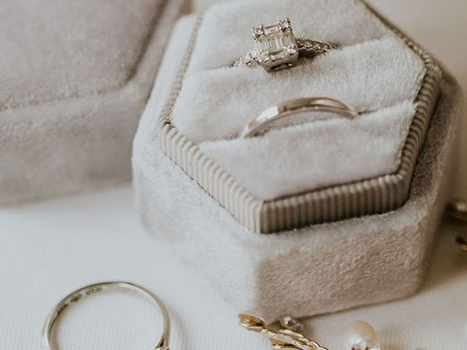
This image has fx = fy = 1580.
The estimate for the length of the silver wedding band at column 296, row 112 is 18 millimetres.
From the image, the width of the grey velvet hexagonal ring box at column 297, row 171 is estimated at 52 millimetres.
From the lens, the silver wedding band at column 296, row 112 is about 260 millimetres away.
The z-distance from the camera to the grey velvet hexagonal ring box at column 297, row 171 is 256 millimetres.
